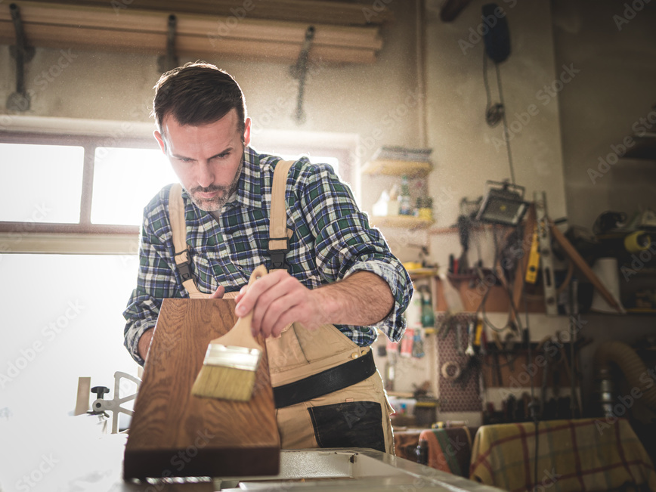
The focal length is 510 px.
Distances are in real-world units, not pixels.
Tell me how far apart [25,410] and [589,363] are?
13.2 feet

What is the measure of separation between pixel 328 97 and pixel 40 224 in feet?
7.56

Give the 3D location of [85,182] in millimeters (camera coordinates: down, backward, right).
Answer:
(-465, -3738, -1780)

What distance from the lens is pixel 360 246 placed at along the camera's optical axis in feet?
3.90

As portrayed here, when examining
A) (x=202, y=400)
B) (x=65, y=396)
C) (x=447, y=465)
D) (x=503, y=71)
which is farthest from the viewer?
(x=503, y=71)

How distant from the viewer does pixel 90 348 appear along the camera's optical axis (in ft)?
11.6

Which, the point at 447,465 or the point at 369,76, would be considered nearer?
the point at 447,465

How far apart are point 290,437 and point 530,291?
2.92 meters

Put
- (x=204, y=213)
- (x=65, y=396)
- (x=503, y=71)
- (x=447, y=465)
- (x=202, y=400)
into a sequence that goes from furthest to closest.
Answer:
1. (x=503, y=71)
2. (x=65, y=396)
3. (x=447, y=465)
4. (x=204, y=213)
5. (x=202, y=400)

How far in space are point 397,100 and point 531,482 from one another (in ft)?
9.22

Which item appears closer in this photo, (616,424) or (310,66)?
(616,424)

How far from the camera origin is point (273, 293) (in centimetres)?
85

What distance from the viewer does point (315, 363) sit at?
4.29 ft

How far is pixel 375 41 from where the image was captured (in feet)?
12.5

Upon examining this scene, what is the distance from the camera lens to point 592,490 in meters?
2.95

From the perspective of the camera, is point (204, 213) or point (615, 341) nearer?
point (204, 213)

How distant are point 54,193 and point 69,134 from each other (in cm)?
47

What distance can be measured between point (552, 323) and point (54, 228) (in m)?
3.62

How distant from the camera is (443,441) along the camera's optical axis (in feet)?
9.52

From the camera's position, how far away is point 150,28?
11.5ft

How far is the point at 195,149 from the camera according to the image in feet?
4.23

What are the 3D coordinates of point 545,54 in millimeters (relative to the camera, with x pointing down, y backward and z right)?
(-1574, -4199, 1789)

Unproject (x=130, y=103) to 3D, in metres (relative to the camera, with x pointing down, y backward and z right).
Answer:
(-1.04, -3.73, -1.45)
